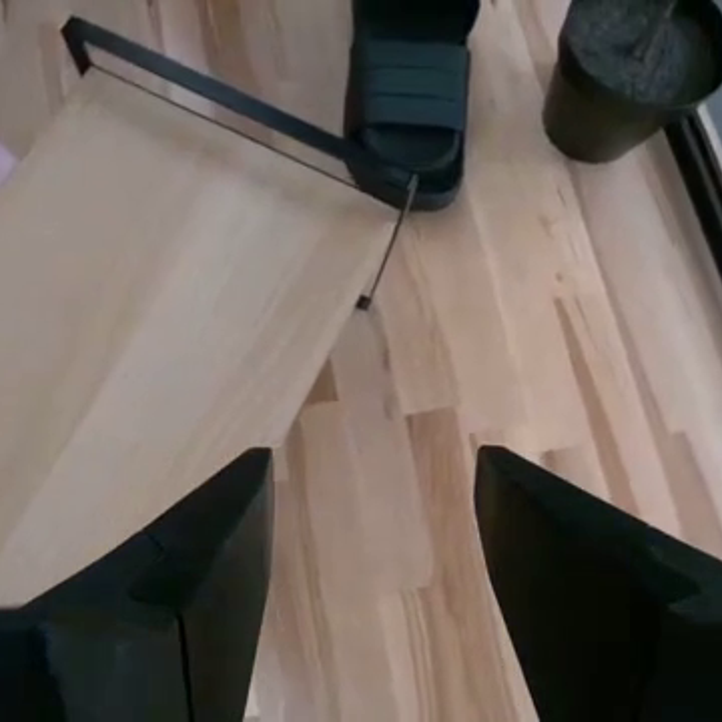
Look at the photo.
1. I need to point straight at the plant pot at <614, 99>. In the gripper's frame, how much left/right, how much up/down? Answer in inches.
right 8; up 3
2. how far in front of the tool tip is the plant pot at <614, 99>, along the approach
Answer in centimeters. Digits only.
39
